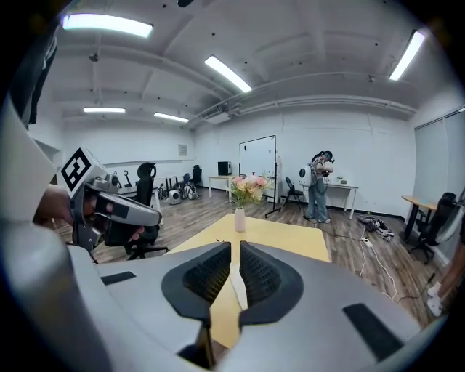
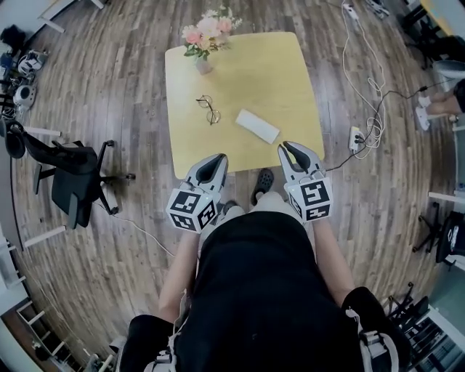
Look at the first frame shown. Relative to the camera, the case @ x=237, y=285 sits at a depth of 26 centimetres.
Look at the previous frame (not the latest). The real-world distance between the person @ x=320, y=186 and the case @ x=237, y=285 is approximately 234 centimetres.
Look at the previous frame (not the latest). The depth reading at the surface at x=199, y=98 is 291 centimetres.
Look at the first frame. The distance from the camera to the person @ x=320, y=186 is 187 centimetres.
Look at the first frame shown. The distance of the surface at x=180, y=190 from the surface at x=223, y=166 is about 172 centimetres.
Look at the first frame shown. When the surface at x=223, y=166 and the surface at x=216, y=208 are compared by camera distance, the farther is the surface at x=223, y=166.
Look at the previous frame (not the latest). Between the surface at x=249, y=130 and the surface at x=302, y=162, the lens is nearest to the surface at x=302, y=162.
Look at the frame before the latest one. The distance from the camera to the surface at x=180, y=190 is 363 centimetres.
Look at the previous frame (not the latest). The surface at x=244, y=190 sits 48 centimetres from the camera.
